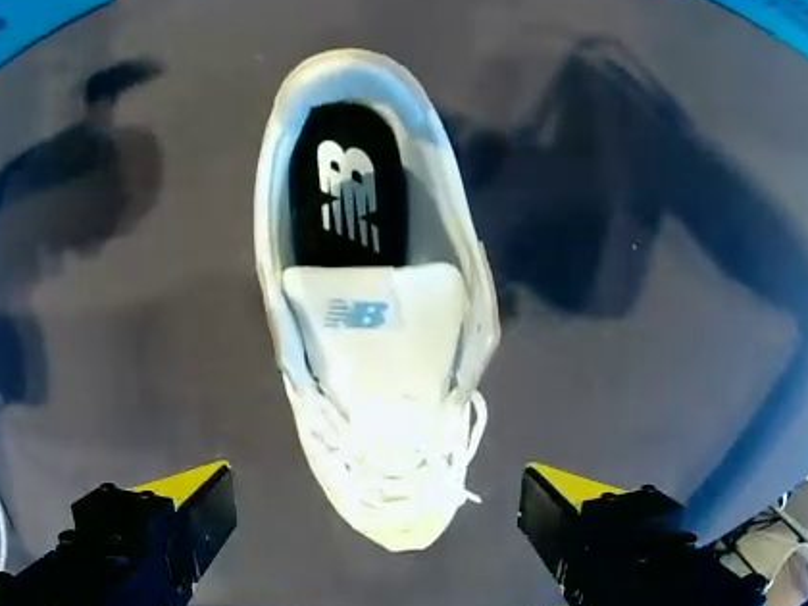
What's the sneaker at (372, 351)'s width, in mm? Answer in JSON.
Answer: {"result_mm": 87}
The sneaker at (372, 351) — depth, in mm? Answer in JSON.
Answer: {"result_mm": 152}
